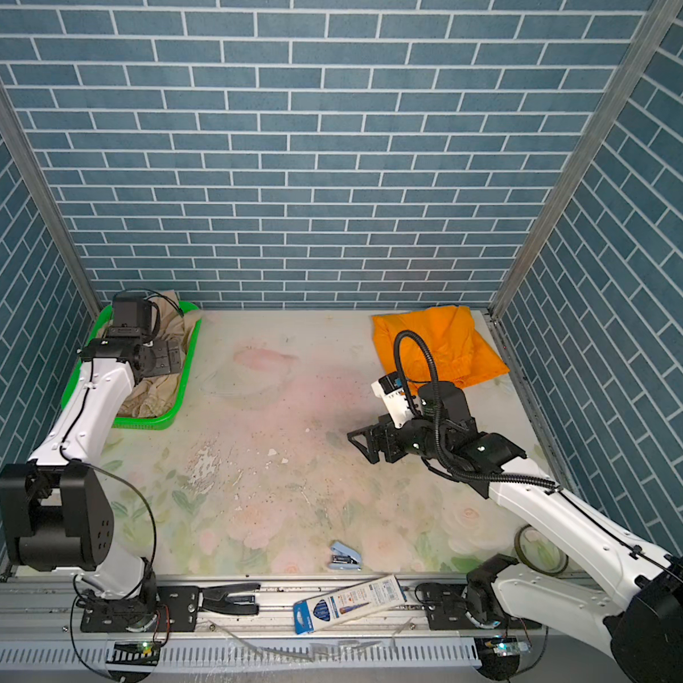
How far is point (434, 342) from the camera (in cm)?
113.2
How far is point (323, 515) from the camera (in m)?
0.86
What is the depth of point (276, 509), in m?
0.87
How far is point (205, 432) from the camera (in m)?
0.99
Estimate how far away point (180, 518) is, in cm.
86.3
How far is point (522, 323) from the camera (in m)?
1.17
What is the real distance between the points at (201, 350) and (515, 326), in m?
0.90
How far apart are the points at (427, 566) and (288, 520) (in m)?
0.28
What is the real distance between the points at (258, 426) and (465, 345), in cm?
57.5
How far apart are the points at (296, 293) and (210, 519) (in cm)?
67.0
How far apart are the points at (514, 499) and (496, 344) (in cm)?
75.3
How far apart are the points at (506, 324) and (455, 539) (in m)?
0.71
